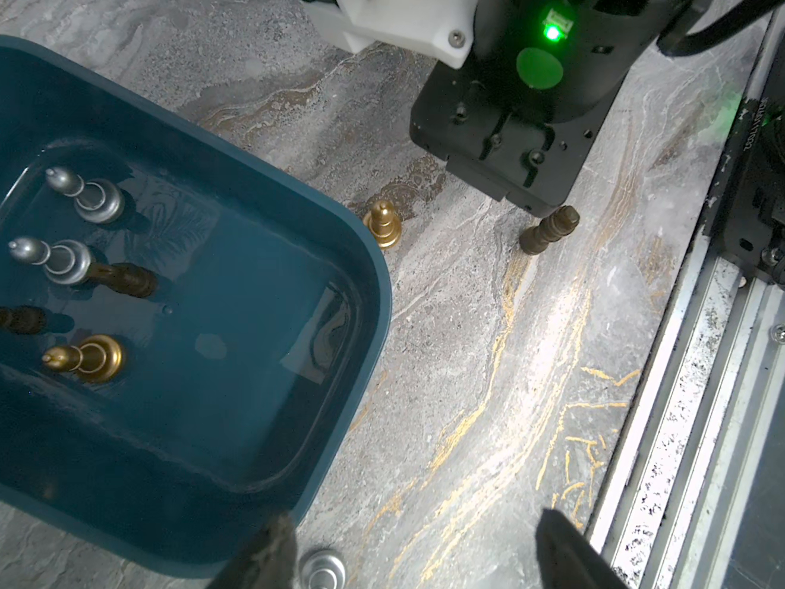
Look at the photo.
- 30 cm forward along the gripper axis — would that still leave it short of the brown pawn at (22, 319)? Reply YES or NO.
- NO
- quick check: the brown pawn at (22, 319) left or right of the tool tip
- Left for the brown pawn at (22, 319).
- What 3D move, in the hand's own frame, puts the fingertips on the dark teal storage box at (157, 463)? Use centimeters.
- The gripper should go 14.3 cm left, 8.0 cm down and 9.6 cm forward.
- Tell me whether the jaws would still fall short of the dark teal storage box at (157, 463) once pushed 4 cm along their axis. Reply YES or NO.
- YES
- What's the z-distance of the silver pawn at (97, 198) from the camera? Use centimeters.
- Estimated at 22.2 cm.
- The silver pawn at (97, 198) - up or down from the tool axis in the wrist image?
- Up, in the camera frame.
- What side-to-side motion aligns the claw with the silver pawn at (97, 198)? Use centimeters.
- 18.0 cm left or so.
